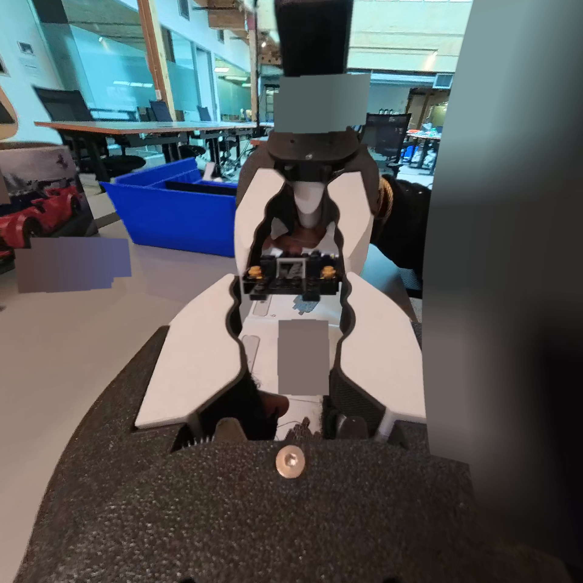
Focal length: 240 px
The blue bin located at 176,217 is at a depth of 0.37 metres.
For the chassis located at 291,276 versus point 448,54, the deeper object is point 448,54.
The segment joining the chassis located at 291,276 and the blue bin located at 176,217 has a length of 0.32 metres.
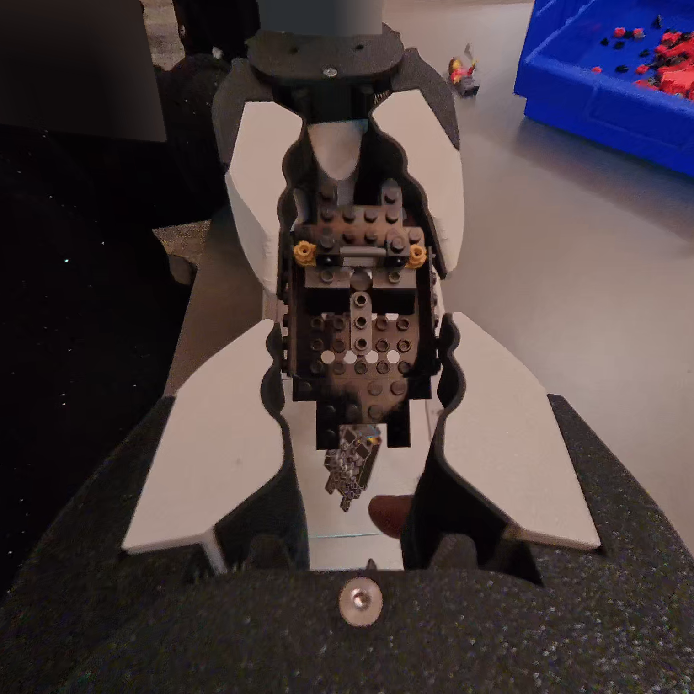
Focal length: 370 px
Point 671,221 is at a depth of 0.27 metres.
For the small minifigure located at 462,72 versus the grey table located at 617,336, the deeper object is the small minifigure.
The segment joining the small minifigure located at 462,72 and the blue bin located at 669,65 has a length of 0.19 metres.
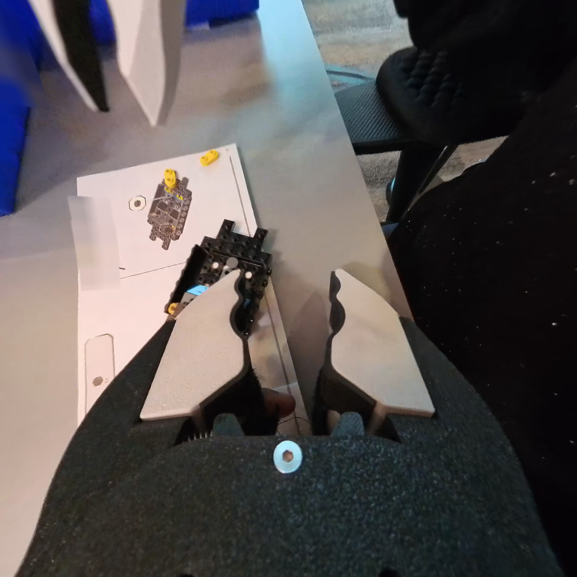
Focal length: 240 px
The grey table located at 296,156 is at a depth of 0.20 metres.
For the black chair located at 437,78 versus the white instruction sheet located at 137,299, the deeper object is the black chair.
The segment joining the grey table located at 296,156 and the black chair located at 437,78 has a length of 0.19 metres.
